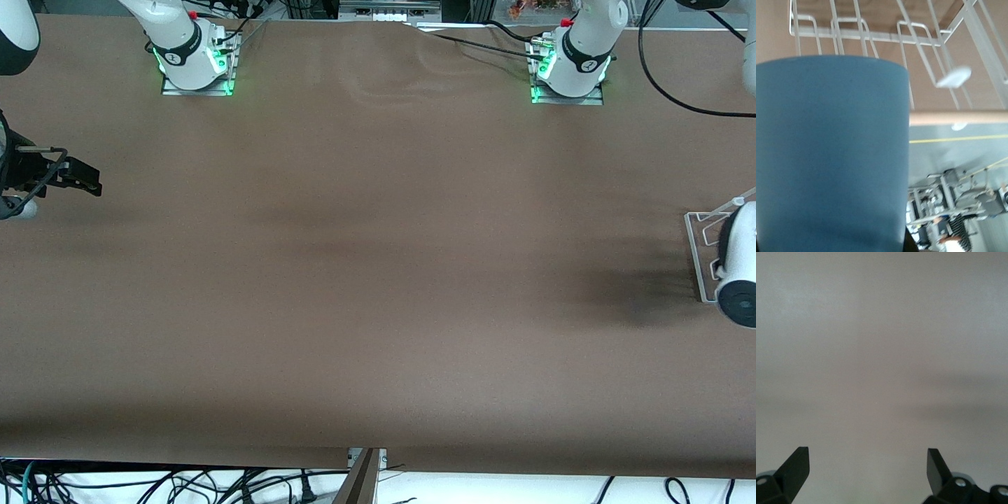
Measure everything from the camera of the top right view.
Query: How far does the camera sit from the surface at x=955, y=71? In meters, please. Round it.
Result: Approximately 0.22 meters.
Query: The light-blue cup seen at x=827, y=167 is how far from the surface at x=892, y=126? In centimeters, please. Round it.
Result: roughly 3 centimeters
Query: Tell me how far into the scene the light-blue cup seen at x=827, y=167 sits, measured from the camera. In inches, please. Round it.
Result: Estimated at 3 inches.
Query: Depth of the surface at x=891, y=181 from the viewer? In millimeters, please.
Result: Depth: 100 millimeters.
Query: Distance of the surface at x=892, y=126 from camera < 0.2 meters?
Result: yes
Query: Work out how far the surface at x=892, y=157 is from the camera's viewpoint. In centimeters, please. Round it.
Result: Approximately 10 centimeters.
